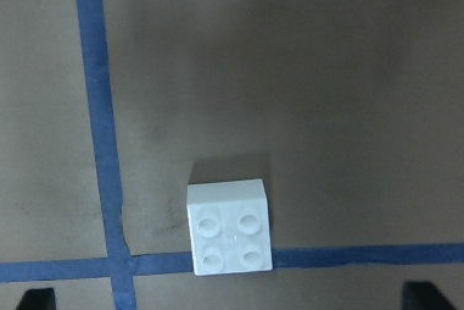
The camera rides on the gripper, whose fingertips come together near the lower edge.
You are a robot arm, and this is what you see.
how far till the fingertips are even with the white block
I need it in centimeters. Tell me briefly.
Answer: Something like 6.3 cm.
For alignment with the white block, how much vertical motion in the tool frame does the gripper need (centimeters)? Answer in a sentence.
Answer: That's 0.5 cm up, gripper frame.
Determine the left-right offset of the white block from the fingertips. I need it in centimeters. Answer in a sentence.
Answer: I'd say 0.6 cm right.
